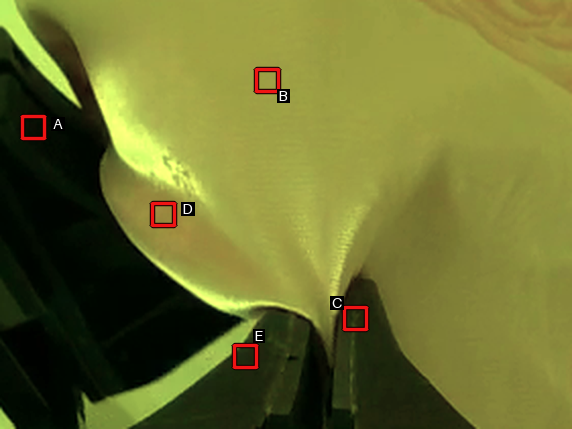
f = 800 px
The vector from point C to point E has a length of 2 cm.
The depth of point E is 10 cm.
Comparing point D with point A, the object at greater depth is point A.
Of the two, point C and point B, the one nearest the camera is point C.
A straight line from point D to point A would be 6 cm long.
